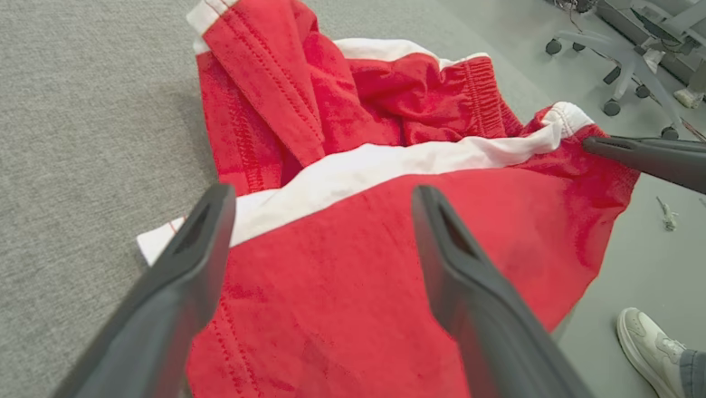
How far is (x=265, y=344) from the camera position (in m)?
0.147

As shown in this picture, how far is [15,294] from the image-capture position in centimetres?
12.2

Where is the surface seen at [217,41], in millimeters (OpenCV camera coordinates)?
(-51, -59, 159)

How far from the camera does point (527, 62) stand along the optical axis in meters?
1.699

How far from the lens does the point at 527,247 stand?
0.775 feet

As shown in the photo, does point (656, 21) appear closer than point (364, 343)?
No

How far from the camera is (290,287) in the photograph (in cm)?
15.4

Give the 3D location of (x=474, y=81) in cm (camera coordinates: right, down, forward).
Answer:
(7.1, -7.0, 26.5)

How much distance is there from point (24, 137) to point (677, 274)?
1229mm

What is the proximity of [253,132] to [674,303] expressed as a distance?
3.479 feet

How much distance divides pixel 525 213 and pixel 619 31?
8.714 ft

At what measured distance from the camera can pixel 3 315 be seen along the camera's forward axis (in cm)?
11.7

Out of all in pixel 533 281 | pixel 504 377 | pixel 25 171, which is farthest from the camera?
pixel 533 281

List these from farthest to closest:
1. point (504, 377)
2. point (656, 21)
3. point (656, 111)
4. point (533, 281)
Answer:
point (656, 111)
point (656, 21)
point (533, 281)
point (504, 377)

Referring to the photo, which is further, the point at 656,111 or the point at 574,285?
the point at 656,111

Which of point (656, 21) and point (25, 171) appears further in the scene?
point (656, 21)

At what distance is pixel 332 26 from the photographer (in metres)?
0.337

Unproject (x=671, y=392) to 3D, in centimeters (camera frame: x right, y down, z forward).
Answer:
(44.9, 27.3, 66.9)

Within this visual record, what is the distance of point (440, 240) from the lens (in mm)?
88

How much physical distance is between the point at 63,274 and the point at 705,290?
50.78 inches

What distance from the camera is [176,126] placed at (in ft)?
0.619

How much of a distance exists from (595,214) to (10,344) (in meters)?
0.282

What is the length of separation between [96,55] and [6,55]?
0.036 meters
